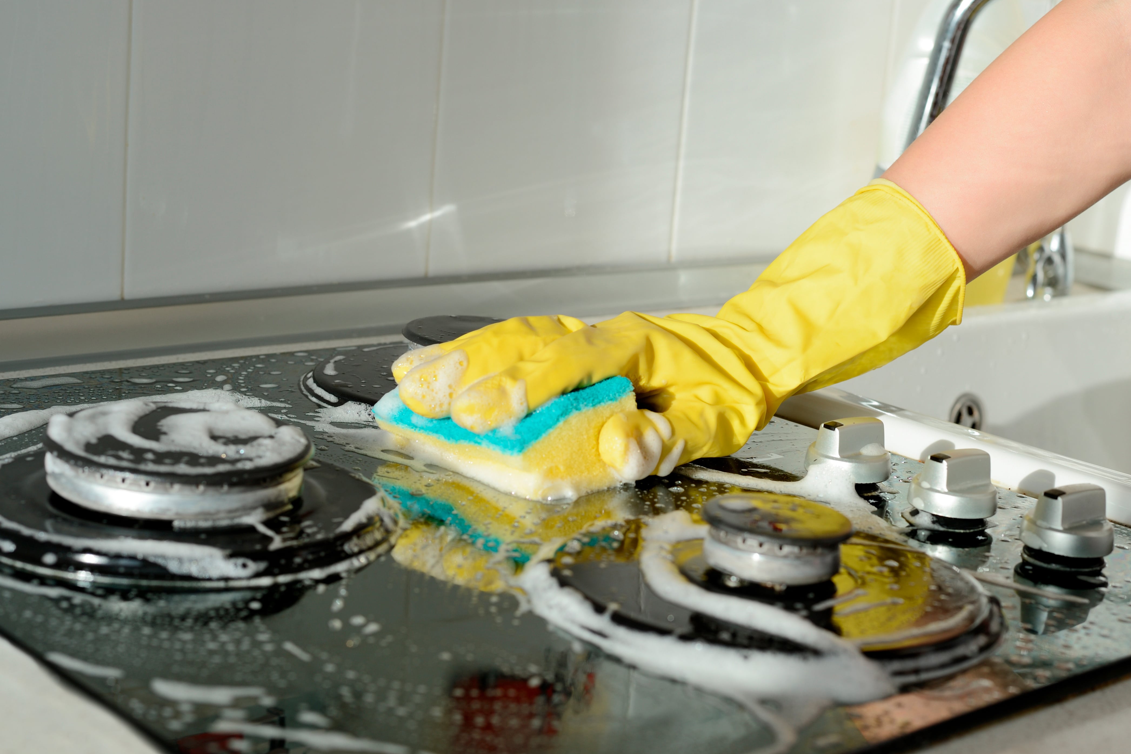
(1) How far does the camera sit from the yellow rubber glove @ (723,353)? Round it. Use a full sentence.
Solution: The estimated depth of the yellow rubber glove @ (723,353) from the camera is 0.90 m.
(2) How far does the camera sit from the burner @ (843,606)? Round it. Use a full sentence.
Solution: The estimated depth of the burner @ (843,606) from the camera is 0.66 m.
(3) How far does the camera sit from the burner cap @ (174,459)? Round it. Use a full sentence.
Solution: The estimated depth of the burner cap @ (174,459) from the camera is 0.68 m.
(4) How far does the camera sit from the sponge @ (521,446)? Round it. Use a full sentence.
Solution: The estimated depth of the sponge @ (521,446) from the camera is 0.78 m.
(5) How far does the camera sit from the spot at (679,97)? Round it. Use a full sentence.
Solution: The estimated depth of the spot at (679,97) from the camera is 1.24 m.
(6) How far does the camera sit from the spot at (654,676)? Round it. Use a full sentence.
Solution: The estimated depth of the spot at (654,676) from the camera is 0.61 m.
